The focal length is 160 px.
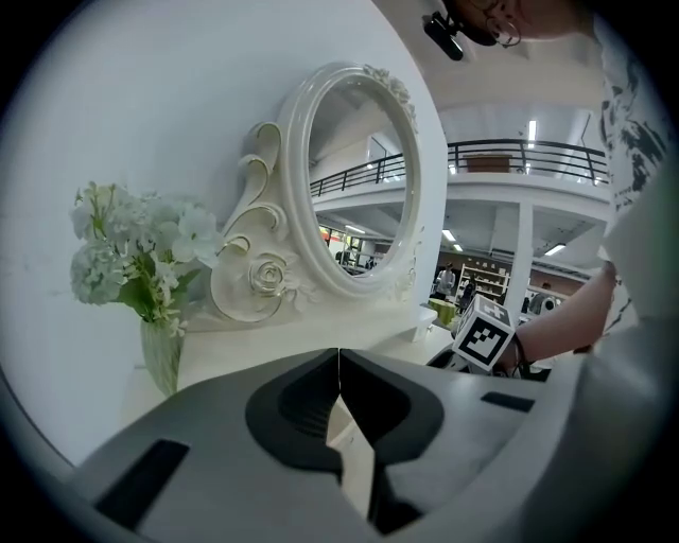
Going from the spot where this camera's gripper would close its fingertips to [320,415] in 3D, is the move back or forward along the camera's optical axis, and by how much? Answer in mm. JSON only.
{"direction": "back", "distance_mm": 30}

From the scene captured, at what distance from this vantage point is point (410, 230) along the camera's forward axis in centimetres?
53.8

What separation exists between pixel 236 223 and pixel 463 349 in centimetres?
35.5

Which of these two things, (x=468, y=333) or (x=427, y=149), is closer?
(x=468, y=333)

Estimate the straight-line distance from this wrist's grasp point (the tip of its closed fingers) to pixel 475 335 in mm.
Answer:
183

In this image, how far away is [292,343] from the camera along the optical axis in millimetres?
238

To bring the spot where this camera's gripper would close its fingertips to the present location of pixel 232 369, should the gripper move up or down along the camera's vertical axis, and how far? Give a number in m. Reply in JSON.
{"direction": "down", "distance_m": 0.060}

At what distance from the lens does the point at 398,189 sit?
9.932 feet

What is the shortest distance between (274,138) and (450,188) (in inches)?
129.96

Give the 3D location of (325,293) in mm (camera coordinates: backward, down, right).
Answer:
(-333, 43, -29)

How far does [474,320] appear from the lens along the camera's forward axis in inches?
6.66

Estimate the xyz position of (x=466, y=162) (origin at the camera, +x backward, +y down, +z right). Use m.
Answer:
(-2.275, -2.147, 2.477)

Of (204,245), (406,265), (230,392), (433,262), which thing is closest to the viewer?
(230,392)

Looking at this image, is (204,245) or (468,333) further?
(468,333)

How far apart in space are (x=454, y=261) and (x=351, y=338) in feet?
21.203

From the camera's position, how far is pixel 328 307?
34.9 cm

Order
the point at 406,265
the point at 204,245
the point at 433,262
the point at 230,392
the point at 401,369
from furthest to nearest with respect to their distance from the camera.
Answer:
the point at 433,262 > the point at 406,265 > the point at 204,245 > the point at 401,369 > the point at 230,392

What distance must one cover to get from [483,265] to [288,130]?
681.6cm

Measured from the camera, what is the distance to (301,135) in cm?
20.7

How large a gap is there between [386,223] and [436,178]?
3.262 metres

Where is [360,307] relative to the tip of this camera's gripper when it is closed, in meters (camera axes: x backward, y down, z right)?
(-0.313, 0.039, 0.049)

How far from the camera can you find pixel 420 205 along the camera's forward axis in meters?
0.528

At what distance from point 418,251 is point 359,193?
3525 millimetres

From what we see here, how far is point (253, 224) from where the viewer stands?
21.1 cm

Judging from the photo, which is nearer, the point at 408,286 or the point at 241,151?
the point at 241,151

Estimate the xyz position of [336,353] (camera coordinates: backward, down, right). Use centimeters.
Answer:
(-9.9, 5.3, -0.1)

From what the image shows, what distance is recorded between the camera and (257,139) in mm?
179
